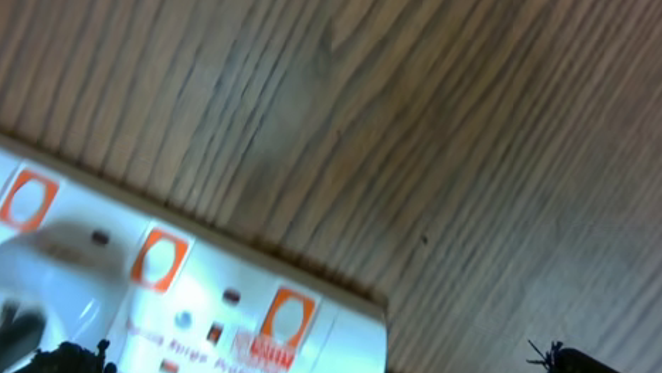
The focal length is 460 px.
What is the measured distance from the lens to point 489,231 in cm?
19.2

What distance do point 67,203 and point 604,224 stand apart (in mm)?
215

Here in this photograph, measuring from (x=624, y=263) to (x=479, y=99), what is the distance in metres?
0.094

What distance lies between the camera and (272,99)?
186 millimetres

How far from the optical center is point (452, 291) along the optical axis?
0.648 feet

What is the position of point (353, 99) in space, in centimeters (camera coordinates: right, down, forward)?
(0.9, -3.4, 18.4)

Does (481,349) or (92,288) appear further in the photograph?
(481,349)

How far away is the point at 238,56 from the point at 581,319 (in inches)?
7.20

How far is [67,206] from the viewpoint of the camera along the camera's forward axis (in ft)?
0.570

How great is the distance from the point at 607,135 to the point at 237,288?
0.158m

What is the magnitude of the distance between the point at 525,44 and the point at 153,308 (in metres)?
0.175

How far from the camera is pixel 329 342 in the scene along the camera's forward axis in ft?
0.580

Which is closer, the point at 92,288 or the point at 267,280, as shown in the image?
the point at 92,288

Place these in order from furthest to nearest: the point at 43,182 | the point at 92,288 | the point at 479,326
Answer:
the point at 479,326 → the point at 43,182 → the point at 92,288

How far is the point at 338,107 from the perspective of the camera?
0.185 meters

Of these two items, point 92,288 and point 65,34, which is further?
point 65,34

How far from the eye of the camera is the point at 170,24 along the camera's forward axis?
0.597 feet

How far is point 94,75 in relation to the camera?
187 millimetres

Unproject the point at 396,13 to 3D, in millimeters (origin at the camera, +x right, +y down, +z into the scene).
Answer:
(25, -66, 178)

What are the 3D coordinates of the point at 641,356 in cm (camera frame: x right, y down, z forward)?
(13.8, 7.5, 20.0)

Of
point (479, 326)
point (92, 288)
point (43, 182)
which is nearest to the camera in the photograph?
point (92, 288)

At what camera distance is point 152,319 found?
0.577 feet

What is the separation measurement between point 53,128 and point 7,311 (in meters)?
0.082
